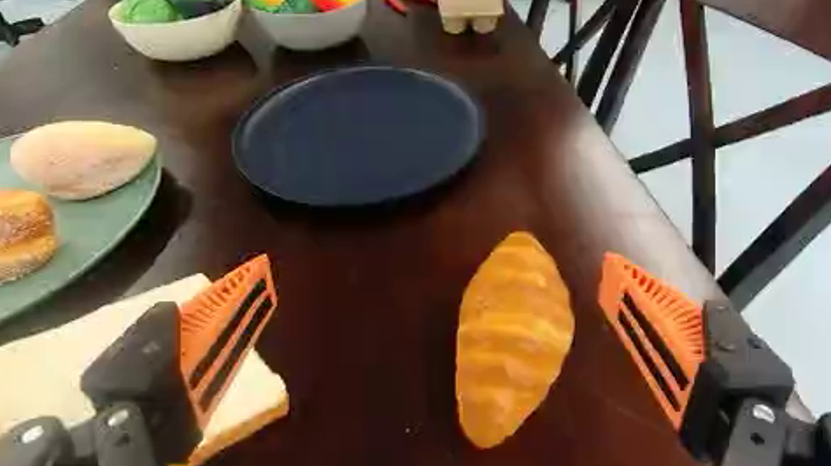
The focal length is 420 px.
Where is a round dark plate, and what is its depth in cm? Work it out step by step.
Location: (356, 135)
Opposite edges: (232, 138), (482, 138)
Apparent span = 482 - 232 = 250 px
Real span ≈ 24.9 cm
Distance from the camera = focal length · real span / apparent span = 420 · 24.9 / 250 = 41.8 cm
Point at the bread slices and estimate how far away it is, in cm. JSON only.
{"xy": [53, 372], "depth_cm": 20.8}
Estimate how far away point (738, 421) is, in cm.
10.3
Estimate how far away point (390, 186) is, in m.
0.373
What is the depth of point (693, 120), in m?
0.592
